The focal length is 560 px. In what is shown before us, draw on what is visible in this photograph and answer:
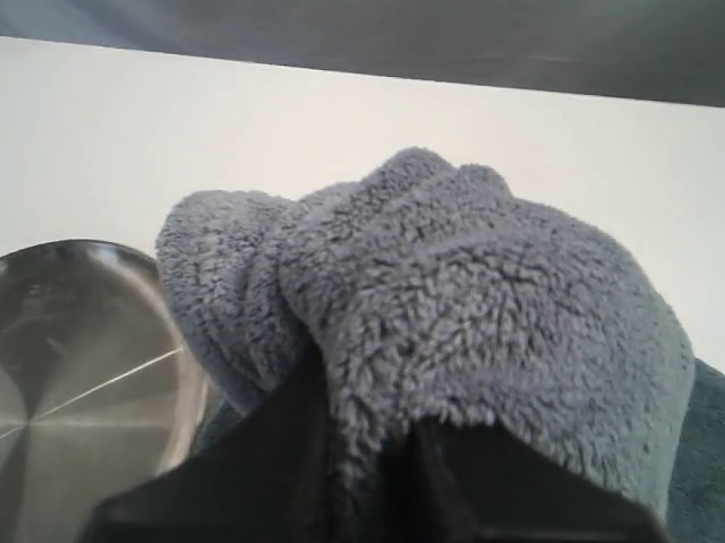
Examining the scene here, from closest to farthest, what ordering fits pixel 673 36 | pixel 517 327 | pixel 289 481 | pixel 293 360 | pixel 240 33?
pixel 289 481 → pixel 517 327 → pixel 293 360 → pixel 673 36 → pixel 240 33

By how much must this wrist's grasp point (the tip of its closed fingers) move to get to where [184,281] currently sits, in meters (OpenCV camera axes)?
(-0.042, -0.026, 0.009)

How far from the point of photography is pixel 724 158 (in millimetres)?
395

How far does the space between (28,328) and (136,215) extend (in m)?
0.11

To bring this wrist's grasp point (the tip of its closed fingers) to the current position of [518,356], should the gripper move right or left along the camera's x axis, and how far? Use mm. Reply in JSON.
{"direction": "right", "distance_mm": 22}

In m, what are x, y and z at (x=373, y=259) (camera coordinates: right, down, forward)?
(0.002, 0.002, 0.092)

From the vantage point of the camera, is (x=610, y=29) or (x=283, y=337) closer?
(x=283, y=337)

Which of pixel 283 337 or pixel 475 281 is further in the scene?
pixel 283 337

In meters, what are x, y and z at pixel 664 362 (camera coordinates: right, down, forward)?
(0.052, 0.019, 0.096)

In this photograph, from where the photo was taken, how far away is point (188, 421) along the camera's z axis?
0.35 meters

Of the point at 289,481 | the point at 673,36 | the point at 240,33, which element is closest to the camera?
the point at 289,481

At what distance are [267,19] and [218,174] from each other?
66.2cm

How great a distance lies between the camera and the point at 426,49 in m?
1.01

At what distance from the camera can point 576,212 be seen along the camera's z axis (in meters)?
0.39

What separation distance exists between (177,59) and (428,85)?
0.803 feet

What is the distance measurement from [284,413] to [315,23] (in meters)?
1.02

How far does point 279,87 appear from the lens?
49.6 centimetres

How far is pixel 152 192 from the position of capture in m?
0.46

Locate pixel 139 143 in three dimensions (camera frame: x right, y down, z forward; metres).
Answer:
(-0.192, -0.092, 0.487)

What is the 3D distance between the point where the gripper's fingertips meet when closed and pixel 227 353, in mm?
33

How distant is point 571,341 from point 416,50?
100.2 centimetres

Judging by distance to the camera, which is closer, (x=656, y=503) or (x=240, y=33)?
(x=656, y=503)

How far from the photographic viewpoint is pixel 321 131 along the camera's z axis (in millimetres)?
463

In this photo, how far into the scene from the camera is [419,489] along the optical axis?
7.4cm

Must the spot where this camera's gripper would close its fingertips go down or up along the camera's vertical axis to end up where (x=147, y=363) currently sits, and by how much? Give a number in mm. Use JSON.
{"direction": "down", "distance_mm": 44}

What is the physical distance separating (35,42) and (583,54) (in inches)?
32.07

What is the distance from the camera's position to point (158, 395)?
1.209 feet
